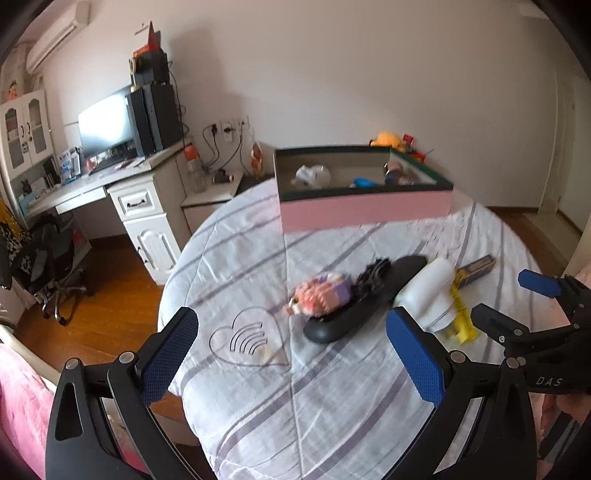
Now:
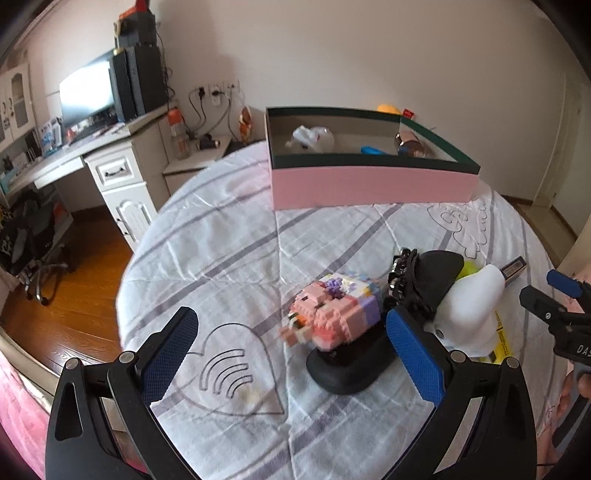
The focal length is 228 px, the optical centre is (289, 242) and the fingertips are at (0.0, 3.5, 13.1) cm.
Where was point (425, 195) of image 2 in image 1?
[406, 213]
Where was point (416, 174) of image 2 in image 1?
[397, 198]
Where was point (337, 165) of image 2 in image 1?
[332, 196]
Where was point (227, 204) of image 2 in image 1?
[247, 230]
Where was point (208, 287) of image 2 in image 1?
[236, 286]
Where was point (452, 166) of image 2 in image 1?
[430, 188]
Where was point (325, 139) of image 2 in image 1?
[322, 176]
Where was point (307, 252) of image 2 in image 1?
[307, 261]
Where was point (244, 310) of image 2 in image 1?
[262, 299]
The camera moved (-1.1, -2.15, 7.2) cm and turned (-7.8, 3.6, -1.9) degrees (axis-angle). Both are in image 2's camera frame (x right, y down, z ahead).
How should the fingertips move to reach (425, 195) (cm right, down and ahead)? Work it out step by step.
Match in image 1: (406, 213)
Lens distortion: too large to triangulate
Depth ≈ 23.5 cm
Right of the camera ≈ 16.3 cm
Down from the camera ≈ -5.7 cm
Offset = (right, down, depth) - fingertips = (16.3, -5.7, 23.5) - (0.0, 3.5, 13.1) = (16.3, -9.2, 10.4) cm
If I closed now, would that point be between the fingertips? no
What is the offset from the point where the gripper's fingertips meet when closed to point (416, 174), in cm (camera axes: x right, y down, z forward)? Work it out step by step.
Match in image 1: (397, 198)
Lens distortion: too large to triangulate
Depth ≈ 21.5 cm
Right of the camera ≈ 13.9 cm
Down from the camera ≈ -7.5 cm
Offset = (right, down, depth) - fingertips = (13.9, -7.5, 21.5) - (0.0, 3.5, 13.1) = (13.9, -11.0, 8.4) cm
If I closed now, would that point be between the fingertips? no
